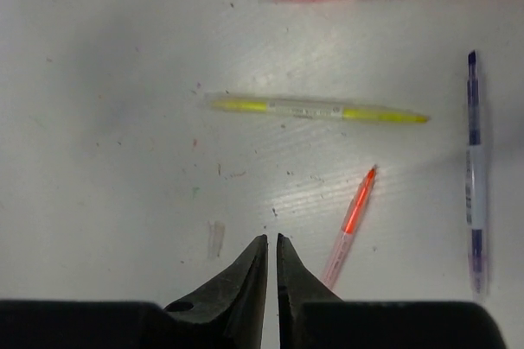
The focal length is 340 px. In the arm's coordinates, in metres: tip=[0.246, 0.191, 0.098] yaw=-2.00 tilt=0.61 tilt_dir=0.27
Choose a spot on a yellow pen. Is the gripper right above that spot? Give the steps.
Yellow pen: at (312, 110)
Spot straight below the gripper: (332, 182)
Offset right in the image ≈ -0.014 m
Offset up in the image ≈ 0.045 m
Image right, in the arm's axes = (cos(yaw), sin(yaw)) = (cos(-2.00), sin(-2.00)) = (-0.416, -0.909)
Image up, in the arm's axes = (-sin(yaw), cos(yaw)) = (0.909, -0.416)
Move = offset right × image right + offset up × image up = -0.014 × (-0.416, -0.909) + 0.045 × (0.909, -0.416) = (0.047, -0.006) m
Goal = tip + move = (0.246, 0.191) + (0.047, -0.006) = (0.293, 0.185) m
Length of the move = √(0.047² + (-0.006)²) = 0.047 m
Lined up (within 0.02 m)? 0.047 ≥ 0.02, so no
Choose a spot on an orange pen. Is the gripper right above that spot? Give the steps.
Orange pen: at (358, 205)
Spot straight below the gripper: (332, 182)
Offset right in the image ≈ 0.018 m
Offset up in the image ≈ -0.013 m
Image right, in the arm's axes = (cos(yaw), sin(yaw)) = (cos(-2.00), sin(-2.00)) = (-0.416, -0.909)
Image up, in the arm's axes = (-sin(yaw), cos(yaw)) = (0.909, -0.416)
Move = offset right × image right + offset up × image up = 0.018 × (-0.416, -0.909) + (-0.013) × (0.909, -0.416) = (-0.019, -0.011) m
Goal = tip + move = (0.246, 0.191) + (-0.019, -0.011) = (0.227, 0.180) m
Length of the move = √((-0.019)² + (-0.011)²) = 0.022 m
Lined up (within 0.02 m)? 0.022 ≥ 0.02, so no
